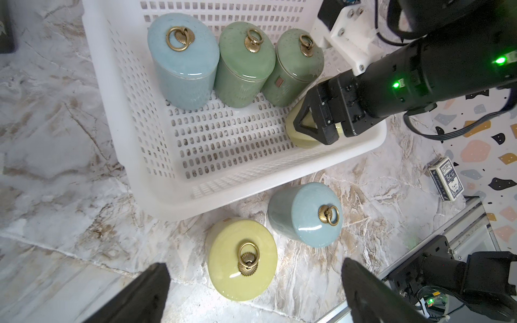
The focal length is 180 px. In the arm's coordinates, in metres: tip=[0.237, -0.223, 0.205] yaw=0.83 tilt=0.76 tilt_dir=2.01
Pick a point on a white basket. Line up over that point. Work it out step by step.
White basket: at (123, 117)
Going straight down, the gripper lands at: (222, 240)
Gap right in the image ≈ -0.099 m
Gap up in the image ≈ 0.108 m
Image right, in the arm's axes = (cos(yaw), sin(yaw)) = (cos(0.83), sin(0.83)) = (0.675, 0.738)
Image up, in the arm's axes = (-sin(yaw), cos(yaw)) = (-0.738, 0.675)
Move = gap right × image right + gap up × image up = -0.099 × (0.675, 0.738) + 0.108 × (-0.738, 0.675) = (-0.147, 0.000) m
New position = tip + move = (0.237, -0.223) + (-0.147, 0.000) = (0.090, -0.223) m
Distance to move = √((-0.147)² + 0.000²) = 0.147 m
Lined up to begin with (within 0.02 m)? 0.147 ≥ 0.02, so no
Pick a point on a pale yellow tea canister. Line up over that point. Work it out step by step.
Pale yellow tea canister: at (303, 141)
Going straight down, the gripper lands at: (222, 240)
Gap right in the image ≈ 0.139 m
Gap up in the image ≈ 0.135 m
Image right, in the arm's axes = (cos(yaw), sin(yaw)) = (cos(0.83), sin(0.83)) = (0.675, 0.738)
Image up, in the arm's axes = (-sin(yaw), cos(yaw)) = (-0.738, 0.675)
Move = gap right × image right + gap up × image up = 0.139 × (0.675, 0.738) + 0.135 × (-0.738, 0.675) = (-0.006, 0.194) m
New position = tip + move = (0.237, -0.223) + (-0.006, 0.194) = (0.231, -0.029) m
Distance to move = √((-0.006)² + 0.194²) = 0.194 m
Lined up to begin with (within 0.02 m)? 0.194 ≥ 0.02, so no
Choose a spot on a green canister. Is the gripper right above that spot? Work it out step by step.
Green canister: at (296, 69)
Going straight down, the gripper lands at: (222, 240)
Gap right in the image ≈ 0.094 m
Gap up in the image ≈ 0.210 m
Image right, in the arm's axes = (cos(yaw), sin(yaw)) = (cos(0.83), sin(0.83)) = (0.675, 0.738)
Image up, in the arm's axes = (-sin(yaw), cos(yaw)) = (-0.738, 0.675)
Move = gap right × image right + gap up × image up = 0.094 × (0.675, 0.738) + 0.210 × (-0.738, 0.675) = (-0.092, 0.211) m
New position = tip + move = (0.237, -0.223) + (-0.092, 0.211) = (0.145, -0.012) m
Distance to move = √((-0.092)² + 0.211²) = 0.230 m
Lined up (within 0.02 m)? 0.230 ≥ 0.02, so no
